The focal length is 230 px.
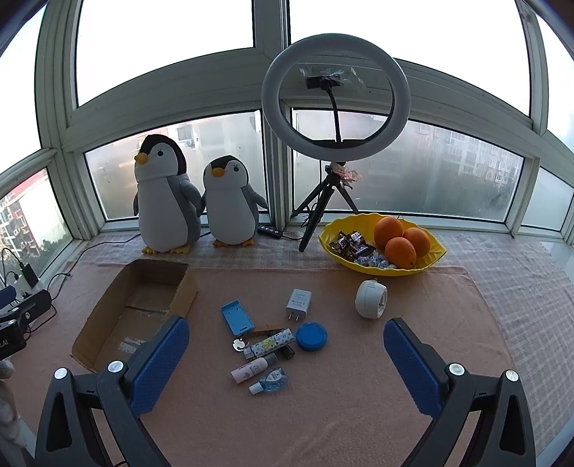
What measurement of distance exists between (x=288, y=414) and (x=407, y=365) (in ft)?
0.821

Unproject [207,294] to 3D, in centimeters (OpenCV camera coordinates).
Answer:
(-15.8, 12.0, 42.7)

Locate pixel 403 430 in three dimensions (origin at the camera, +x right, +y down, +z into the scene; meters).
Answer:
(0.160, 0.261, 0.196)

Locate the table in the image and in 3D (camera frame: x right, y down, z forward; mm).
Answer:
[322, 422], at (47, 246, 227)

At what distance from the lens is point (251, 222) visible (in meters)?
0.543

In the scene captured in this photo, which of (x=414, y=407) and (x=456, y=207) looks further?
(x=456, y=207)

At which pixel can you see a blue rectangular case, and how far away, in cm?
[238, 317], 37.2 cm

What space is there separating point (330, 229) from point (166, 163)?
414 mm

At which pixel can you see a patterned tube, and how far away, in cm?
(271, 343), 31.6 cm

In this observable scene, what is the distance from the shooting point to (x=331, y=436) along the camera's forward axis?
20.7 cm

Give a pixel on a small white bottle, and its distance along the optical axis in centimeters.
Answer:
(252, 370), 28.2 centimeters

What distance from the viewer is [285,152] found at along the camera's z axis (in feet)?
1.704

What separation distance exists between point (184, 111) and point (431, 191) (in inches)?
27.90

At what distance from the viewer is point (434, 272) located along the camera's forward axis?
17.92 inches

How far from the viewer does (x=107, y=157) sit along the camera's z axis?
1.808ft

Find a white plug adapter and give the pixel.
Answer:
(298,303)

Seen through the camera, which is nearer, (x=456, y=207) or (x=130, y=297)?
(x=130, y=297)

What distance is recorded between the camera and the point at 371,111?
46.4cm

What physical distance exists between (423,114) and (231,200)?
50.9cm

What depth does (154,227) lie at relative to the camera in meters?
0.512

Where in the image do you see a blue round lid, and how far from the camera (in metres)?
(311,336), 0.334 metres

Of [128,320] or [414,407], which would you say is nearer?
[414,407]

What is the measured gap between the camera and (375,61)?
266mm
